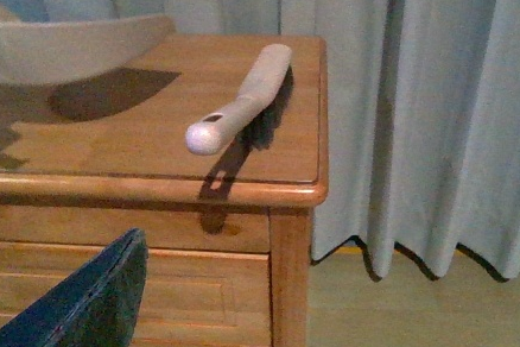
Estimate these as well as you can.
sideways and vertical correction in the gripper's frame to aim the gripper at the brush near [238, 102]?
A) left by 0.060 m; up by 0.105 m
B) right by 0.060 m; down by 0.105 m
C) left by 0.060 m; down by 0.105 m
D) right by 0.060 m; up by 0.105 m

C)

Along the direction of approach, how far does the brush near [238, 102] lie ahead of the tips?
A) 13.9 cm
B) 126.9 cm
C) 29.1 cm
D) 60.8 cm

C)

